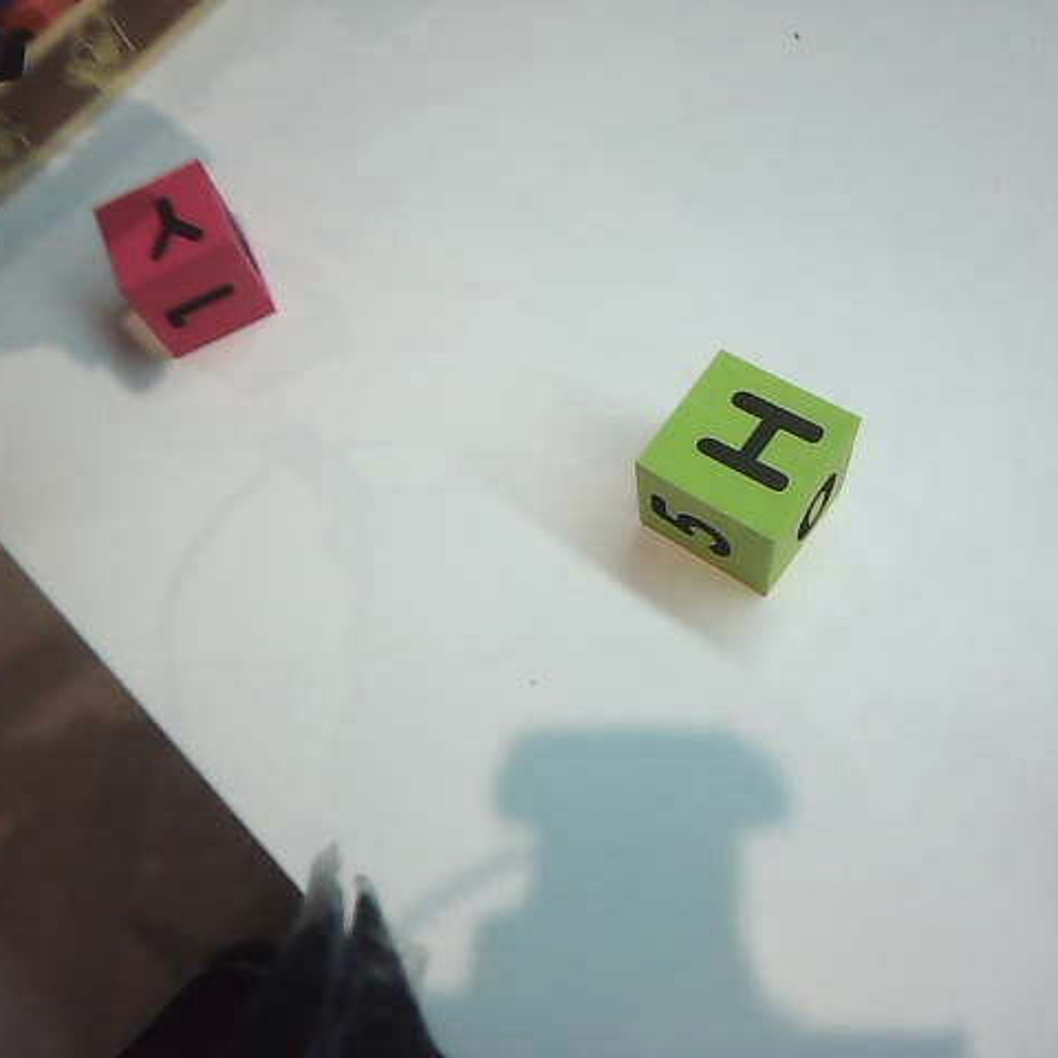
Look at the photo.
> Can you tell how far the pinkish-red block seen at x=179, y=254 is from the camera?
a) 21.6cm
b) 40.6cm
b
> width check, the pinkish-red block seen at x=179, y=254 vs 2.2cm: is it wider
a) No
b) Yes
b
